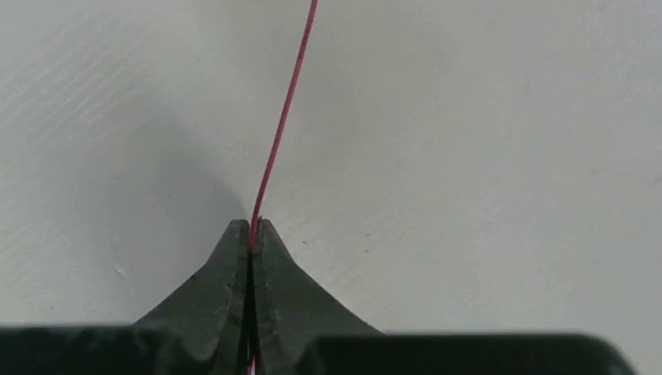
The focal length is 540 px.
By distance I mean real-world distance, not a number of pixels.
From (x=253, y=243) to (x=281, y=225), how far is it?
0.045 meters

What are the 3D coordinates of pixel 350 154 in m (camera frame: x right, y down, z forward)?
(0.006, -0.011, 0.177)

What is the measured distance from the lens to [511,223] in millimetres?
190

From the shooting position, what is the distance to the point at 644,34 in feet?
0.677

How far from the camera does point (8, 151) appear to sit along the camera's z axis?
151mm

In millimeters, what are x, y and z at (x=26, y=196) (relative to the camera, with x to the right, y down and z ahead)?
(-93, 3, 152)

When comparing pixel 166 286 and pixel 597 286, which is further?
pixel 597 286

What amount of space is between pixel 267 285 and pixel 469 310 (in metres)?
0.108

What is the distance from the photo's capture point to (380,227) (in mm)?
178

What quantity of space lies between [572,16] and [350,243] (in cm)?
11.4

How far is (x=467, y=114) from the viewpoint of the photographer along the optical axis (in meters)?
0.188

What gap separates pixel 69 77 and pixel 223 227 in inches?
2.65

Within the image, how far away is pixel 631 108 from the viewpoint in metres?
0.204

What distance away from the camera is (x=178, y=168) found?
16.3cm

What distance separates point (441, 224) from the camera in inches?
7.23

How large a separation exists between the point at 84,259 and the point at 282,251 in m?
0.075

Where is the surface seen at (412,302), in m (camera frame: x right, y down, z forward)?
(0.026, 0.037, 0.180)

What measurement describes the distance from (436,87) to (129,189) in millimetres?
107

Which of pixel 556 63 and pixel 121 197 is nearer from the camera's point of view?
pixel 121 197

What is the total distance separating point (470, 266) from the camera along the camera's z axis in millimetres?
185
